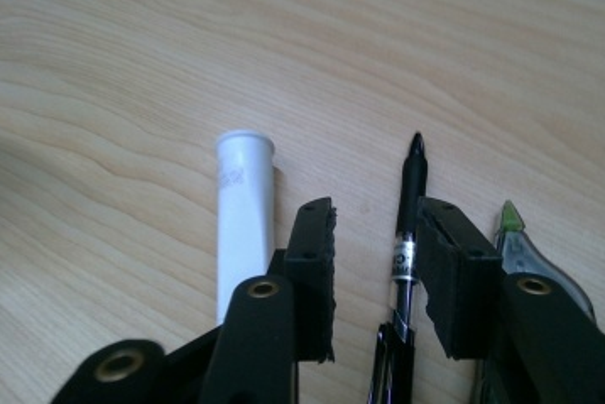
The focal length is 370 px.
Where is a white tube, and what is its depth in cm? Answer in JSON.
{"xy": [244, 146], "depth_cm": 15.4}
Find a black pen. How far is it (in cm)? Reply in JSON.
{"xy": [391, 387], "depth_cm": 13.0}
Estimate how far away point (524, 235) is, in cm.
14.6
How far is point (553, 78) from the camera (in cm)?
19.8
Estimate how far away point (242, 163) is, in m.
0.151
